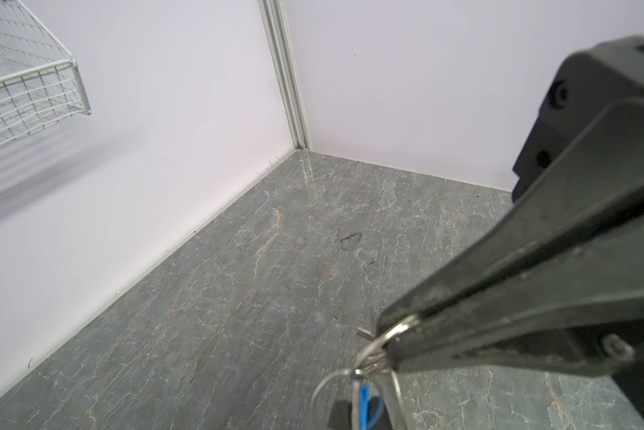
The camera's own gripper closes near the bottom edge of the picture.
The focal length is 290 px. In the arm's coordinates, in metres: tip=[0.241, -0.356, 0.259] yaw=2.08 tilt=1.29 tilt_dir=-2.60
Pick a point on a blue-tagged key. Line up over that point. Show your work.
Blue-tagged key: pixel (364, 414)
Going straight down, the gripper lands: below the image
Gap right in the image ≈ 0.006 m
Gap up in the image ≈ -0.004 m
Image right, in the arm's axes = (cos(yaw), sin(yaw)) = (cos(2.08), sin(2.08)) = (-0.487, 0.873)
Image up, in the arm's axes = (-sin(yaw), cos(yaw)) = (-0.873, -0.487)
Move = gap right · image right + gap up · image up = 0.006 · (-0.487, 0.873) + (-0.004) · (-0.873, -0.487) = (0.001, 0.007) m
Goal = tip + move = (0.241, -0.356) + (0.001, 0.007) = (0.242, -0.349) m
Length of the move = √(0.001² + 0.007²) = 0.007 m
Lined up before the move (within 0.02 m)? 0.007 < 0.02, so yes
